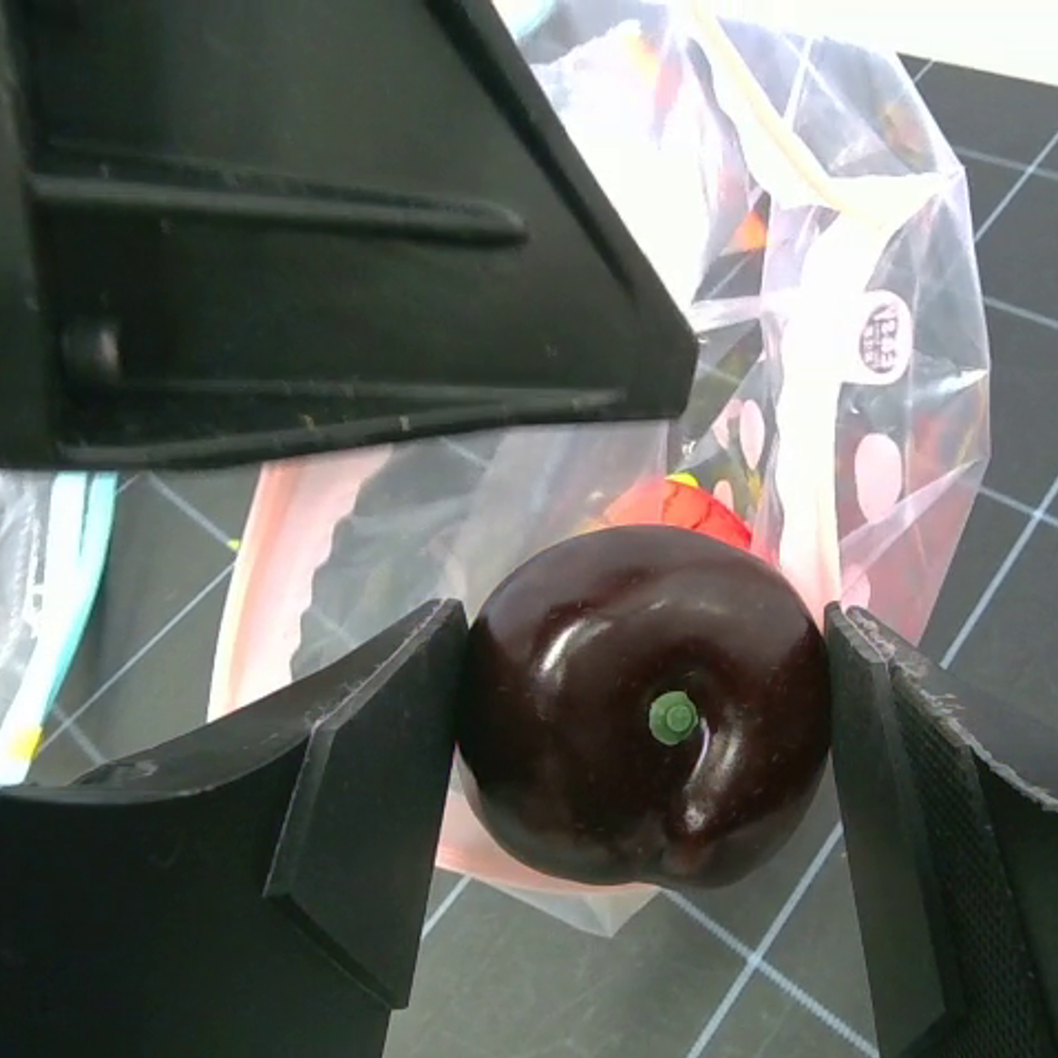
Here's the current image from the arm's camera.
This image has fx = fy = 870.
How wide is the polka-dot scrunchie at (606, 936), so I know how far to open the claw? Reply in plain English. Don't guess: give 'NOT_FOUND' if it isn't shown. NOT_FOUND
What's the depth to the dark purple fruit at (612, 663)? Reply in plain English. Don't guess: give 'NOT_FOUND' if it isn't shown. The depth is 12.4 cm.
